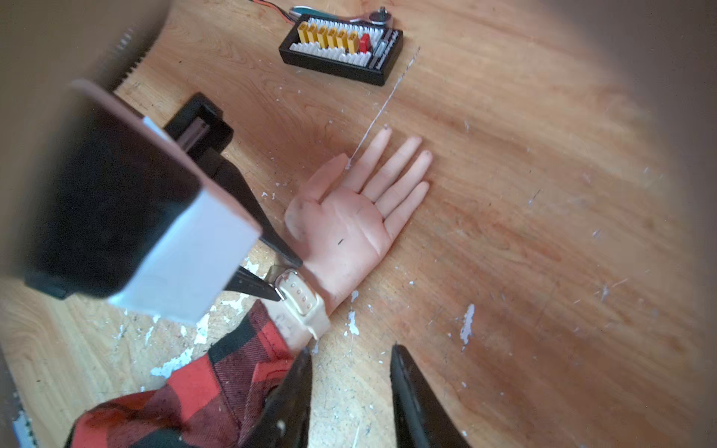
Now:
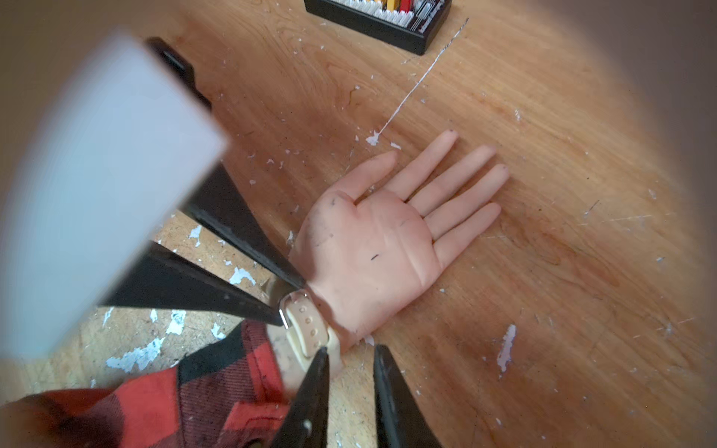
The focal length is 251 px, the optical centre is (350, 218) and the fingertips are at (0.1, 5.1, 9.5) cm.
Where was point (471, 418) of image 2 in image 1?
[440, 384]
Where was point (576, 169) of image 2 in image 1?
[519, 165]
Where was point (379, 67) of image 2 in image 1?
[348, 101]
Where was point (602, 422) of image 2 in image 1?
[550, 375]
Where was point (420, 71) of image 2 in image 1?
[382, 99]
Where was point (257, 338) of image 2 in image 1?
[262, 320]
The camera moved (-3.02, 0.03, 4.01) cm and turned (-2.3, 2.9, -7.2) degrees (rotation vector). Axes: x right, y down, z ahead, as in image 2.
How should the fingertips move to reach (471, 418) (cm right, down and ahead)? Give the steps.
Same point in image 1: (440, 384)
Lens distortion: small
With the camera's turn undone = (440, 384) rotated by (2.3, -2.9, 7.2) degrees = (404, 376)
Shift in x = 404 - 471 = -67 px
Pixels from centre = 404 - 350 = 54 px
Depth = (focal length * move right - pixels from centre * move ahead) / shift = (251 * (-3.02) - 54 * 4.01) / (-67) = (-758.02 - 216.54) / (-67) = -974.56 / (-67) = 14.5 cm
Right of the camera: about 7.0 cm
Down from the camera: about 10.8 cm
From the fingertips = (right, down, depth) - fingertips = (7.0, 10.8, 14.5) - (0.1, 5.1, 9.5) = (6.9, 5.7, 5.0) cm
Between the fingers? no
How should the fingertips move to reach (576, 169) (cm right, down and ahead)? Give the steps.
Same point in image 1: (519, 165)
Lens distortion: small
With the camera's turn undone = (519, 165) rotated by (2.3, -2.9, 7.2) degrees = (508, 177)
Shift in x = 508 - 576 = -68 px
Pixels from centre = 508 - 350 = 158 px
Depth = (focal length * move right - pixels from centre * move ahead) / shift = (251 * (-3.02) - 158 * 4.01) / (-68) = (-758.02 - 633.58) / (-68) = -1391.6 / (-68) = 20.5 cm
Right of the camera: about 18.5 cm
Down from the camera: about -3.7 cm
From the fingertips = (right, down, depth) - fingertips = (18.5, -3.7, 20.5) - (0.1, 5.1, 9.5) = (18.4, -8.8, 11.0) cm
Between the fingers? no
